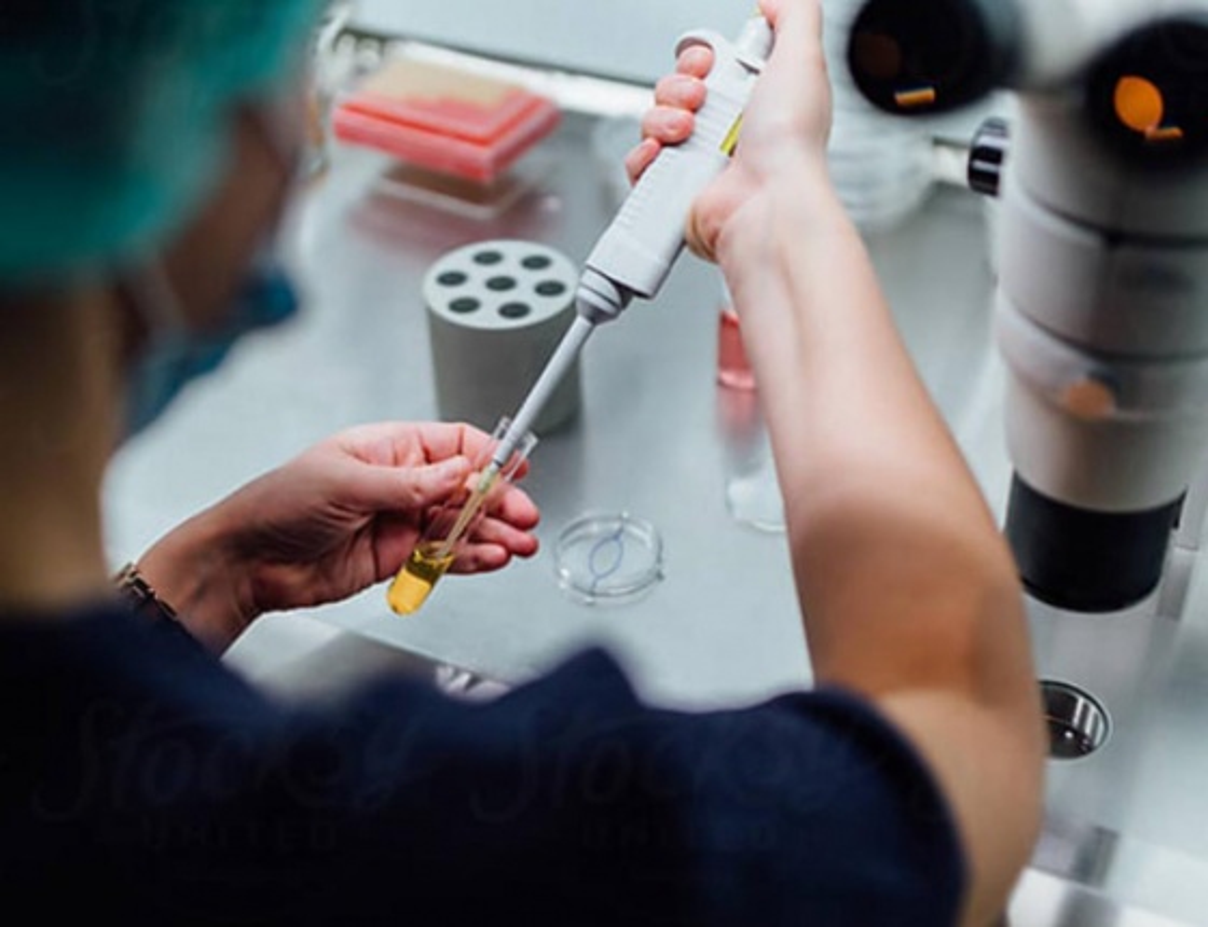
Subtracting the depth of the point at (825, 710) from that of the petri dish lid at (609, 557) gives 0.393 m.
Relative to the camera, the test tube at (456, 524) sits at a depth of 1.222 m.
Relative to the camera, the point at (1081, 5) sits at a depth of 0.912 m.
